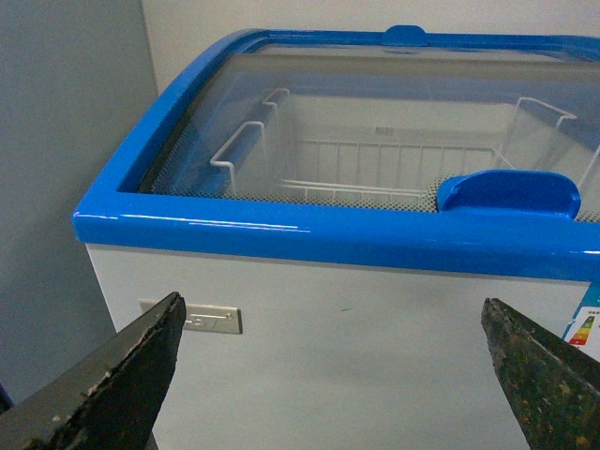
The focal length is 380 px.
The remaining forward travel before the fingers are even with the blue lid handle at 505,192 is 128 mm.
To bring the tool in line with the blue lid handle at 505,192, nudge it right.
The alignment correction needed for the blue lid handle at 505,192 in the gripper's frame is 116 mm right and 23 mm down.
